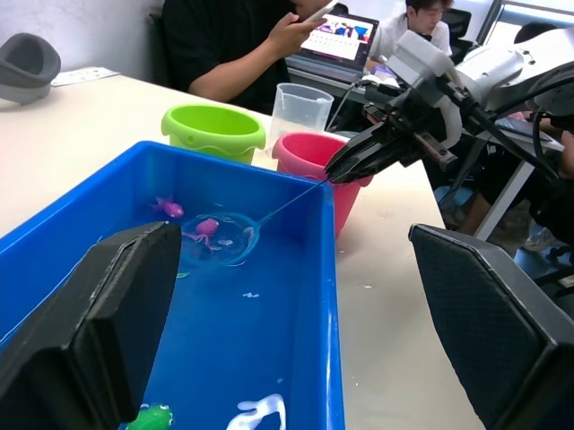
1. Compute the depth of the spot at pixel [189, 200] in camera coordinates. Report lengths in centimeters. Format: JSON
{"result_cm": 36.0}
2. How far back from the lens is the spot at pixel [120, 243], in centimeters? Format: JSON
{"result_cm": 7.1}
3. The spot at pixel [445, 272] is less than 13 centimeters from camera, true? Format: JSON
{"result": true}
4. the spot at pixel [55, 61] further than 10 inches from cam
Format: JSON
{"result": true}
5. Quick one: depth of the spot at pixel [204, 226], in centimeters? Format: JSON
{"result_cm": 34.0}
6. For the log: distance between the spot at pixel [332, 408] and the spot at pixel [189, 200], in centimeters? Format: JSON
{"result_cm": 25.8}
